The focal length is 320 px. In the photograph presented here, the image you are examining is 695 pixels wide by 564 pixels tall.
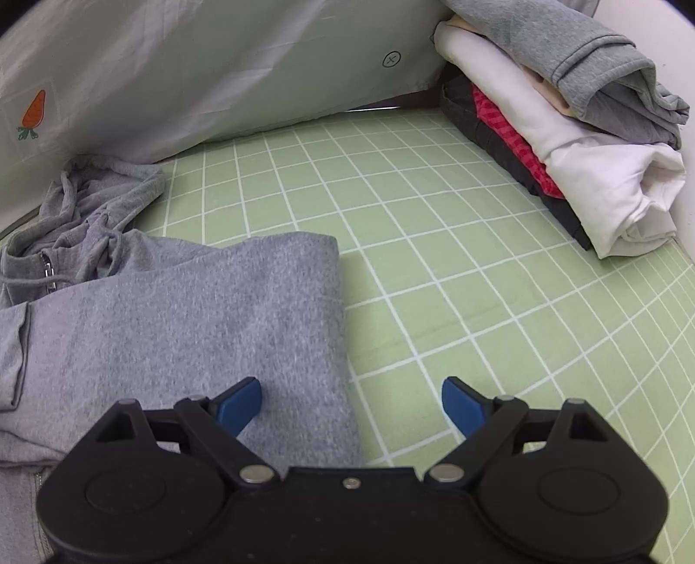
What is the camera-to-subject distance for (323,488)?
0.171 feet

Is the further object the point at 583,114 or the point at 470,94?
the point at 470,94

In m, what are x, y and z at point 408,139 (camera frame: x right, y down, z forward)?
(0.063, -0.190, 0.350)

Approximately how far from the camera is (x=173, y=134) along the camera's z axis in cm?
30.1

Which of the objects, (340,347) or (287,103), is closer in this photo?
(340,347)

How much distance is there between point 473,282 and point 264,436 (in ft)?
0.548

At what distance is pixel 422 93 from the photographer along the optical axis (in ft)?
1.270

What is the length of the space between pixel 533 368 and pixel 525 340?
2.1 cm

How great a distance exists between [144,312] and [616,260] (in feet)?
1.328

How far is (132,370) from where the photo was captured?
0.520ft

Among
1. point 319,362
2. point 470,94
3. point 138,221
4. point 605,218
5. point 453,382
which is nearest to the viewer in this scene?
point 453,382

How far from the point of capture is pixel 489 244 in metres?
0.242

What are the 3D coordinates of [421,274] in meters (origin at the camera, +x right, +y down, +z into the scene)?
(0.045, -0.016, 0.220)

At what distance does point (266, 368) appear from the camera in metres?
0.161

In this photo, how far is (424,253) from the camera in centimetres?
23.3

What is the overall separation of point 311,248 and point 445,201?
143 millimetres

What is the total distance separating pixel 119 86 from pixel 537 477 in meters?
0.419

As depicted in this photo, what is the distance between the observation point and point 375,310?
20.1cm

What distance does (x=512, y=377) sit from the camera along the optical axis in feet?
0.564

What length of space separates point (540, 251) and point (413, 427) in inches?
7.34

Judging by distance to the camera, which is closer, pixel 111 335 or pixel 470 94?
pixel 111 335

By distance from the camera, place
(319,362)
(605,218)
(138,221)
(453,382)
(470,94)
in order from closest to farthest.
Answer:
(453,382) < (319,362) < (605,218) < (138,221) < (470,94)

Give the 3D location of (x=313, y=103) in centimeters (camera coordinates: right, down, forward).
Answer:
(-5.1, -23.8, 34.0)
